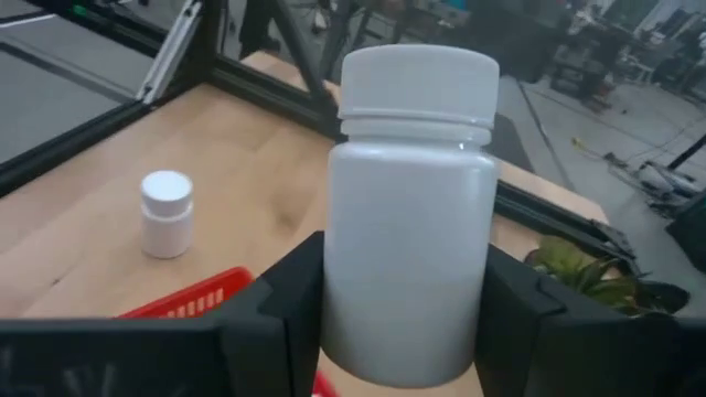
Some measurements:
[INFO] camera depth of pixel (x=567, y=173): 120.8 inches.
[INFO] closer to viewer pixel (x=558, y=156) vs pixel (x=291, y=362): Pixel (x=291, y=362).
[INFO] depth excess of pixel (x=153, y=159) over pixel (x=198, y=276): 3.3 inches.
[INFO] distance camera to pixel (x=693, y=270): 99.7 inches.
[INFO] pixel (x=267, y=93) depth: 21.7 inches.
[INFO] pixel (x=291, y=362) distance from pixel (x=153, y=159): 15.5 inches.
